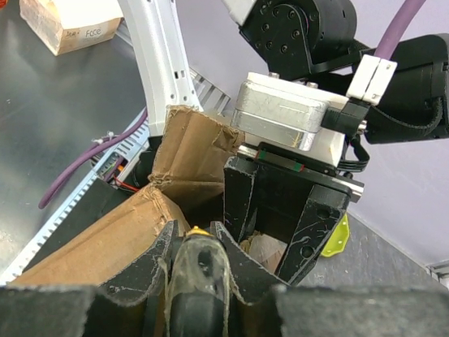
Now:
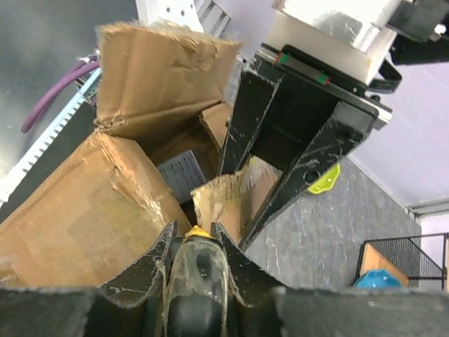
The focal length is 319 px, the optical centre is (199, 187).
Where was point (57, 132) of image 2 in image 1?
[71, 207]
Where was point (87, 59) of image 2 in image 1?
[100, 141]
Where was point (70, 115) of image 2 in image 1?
[84, 191]
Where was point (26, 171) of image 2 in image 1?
[40, 245]
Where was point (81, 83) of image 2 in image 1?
[95, 161]
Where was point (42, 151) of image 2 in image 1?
[56, 225]
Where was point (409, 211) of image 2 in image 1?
[431, 271]
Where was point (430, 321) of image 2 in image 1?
on the gripper
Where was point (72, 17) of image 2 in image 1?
[89, 106]
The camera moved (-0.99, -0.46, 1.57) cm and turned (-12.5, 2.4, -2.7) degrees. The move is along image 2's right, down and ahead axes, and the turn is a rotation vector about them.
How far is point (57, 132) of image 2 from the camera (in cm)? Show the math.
Match in image 1: (71, 207)
Lens distortion: small
Without the rotation = (71, 207) rotated by (12.5, -2.4, 2.7) degrees = (54, 130)
Shift in x = 54 - 57 = -3 px, too small to triangulate
Depth ≈ 41.3 cm
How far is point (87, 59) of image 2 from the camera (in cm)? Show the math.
Match in image 1: (100, 141)
Lens distortion: small
Without the rotation = (100, 141) rotated by (12.5, -2.4, 2.7) degrees = (83, 60)
Shift in x = 83 - 87 = -4 px, too small to triangulate
Depth ≈ 45.5 cm
